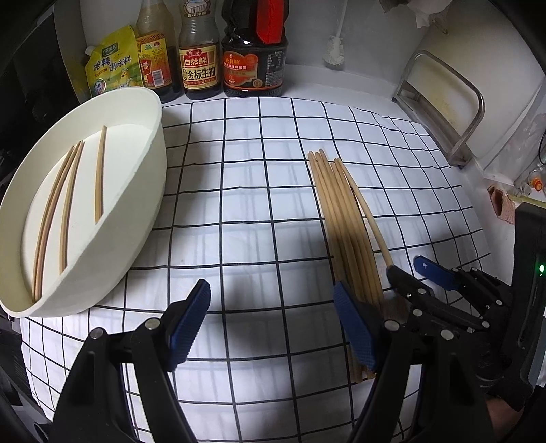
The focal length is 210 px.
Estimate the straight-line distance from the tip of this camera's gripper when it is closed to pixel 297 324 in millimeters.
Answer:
49

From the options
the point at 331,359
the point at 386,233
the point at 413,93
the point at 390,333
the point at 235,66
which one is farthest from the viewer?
the point at 413,93

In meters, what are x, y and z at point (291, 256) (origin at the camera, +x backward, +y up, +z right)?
(-0.177, -0.024, 0.016)

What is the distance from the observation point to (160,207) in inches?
7.35

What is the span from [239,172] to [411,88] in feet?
1.548

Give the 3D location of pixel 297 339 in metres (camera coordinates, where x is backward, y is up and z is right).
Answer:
(-0.145, -0.086, 0.020)

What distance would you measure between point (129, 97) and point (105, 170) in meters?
0.098

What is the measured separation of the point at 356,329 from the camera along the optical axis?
8.1 centimetres

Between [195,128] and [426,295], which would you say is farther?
[195,128]

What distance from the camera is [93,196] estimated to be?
16.1 centimetres

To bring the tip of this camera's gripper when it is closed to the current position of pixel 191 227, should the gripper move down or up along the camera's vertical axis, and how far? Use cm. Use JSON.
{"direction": "up", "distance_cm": 3.6}

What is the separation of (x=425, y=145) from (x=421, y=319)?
314mm

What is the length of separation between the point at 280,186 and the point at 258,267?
86 mm

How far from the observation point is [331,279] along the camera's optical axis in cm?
17.0

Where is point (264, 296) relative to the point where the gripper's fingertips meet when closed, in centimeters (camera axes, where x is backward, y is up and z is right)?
(-2.9, -1.9, -0.6)

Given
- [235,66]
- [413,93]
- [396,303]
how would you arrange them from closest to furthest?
1. [396,303]
2. [235,66]
3. [413,93]

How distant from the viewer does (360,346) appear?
0.240 feet

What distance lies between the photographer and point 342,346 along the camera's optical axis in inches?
5.67

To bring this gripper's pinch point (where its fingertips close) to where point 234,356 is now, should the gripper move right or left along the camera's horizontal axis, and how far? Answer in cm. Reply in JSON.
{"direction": "left", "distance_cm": 2.8}

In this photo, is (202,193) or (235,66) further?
(235,66)

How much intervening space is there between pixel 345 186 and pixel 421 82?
0.350 m

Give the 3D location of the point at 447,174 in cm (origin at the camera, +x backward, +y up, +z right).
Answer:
(-23.8, 8.6, 27.9)

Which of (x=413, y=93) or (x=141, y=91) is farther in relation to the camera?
(x=413, y=93)

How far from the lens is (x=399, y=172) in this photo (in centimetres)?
23.9

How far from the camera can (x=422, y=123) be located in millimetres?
294

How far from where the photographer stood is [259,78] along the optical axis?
24.6 centimetres

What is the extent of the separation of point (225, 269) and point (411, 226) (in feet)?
0.669
